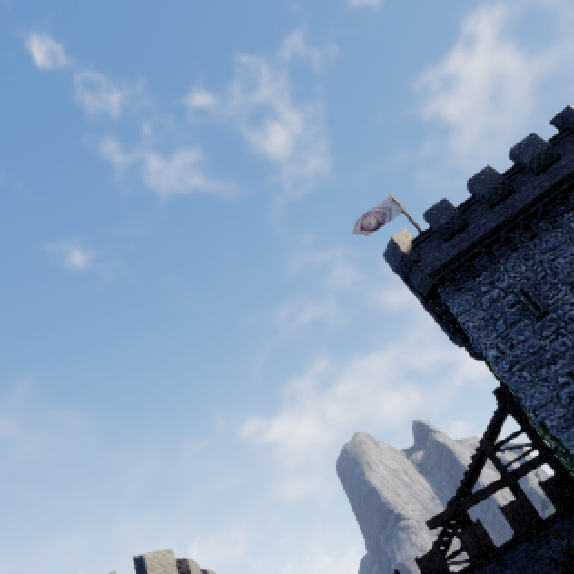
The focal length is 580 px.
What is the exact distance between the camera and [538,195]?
1016 inches

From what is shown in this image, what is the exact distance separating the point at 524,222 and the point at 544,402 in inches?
309

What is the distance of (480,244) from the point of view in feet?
86.8

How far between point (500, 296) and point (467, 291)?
1.45 m

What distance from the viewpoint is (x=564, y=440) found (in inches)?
875

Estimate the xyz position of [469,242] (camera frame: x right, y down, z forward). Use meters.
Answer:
(8.42, -2.27, 26.66)

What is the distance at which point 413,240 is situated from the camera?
2820 cm

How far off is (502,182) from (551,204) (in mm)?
2310

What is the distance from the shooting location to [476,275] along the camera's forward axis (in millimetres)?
26180

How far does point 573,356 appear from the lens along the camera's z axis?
23134mm

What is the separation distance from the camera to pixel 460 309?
26.2m

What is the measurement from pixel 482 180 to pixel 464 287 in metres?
5.19

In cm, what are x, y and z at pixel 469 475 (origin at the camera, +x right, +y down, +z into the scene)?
(802, 795, 2664)

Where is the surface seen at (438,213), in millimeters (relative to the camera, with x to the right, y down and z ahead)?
(7253, -3723, 27454)

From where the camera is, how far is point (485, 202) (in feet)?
87.4

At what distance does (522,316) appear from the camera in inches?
972

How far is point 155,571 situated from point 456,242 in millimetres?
19696
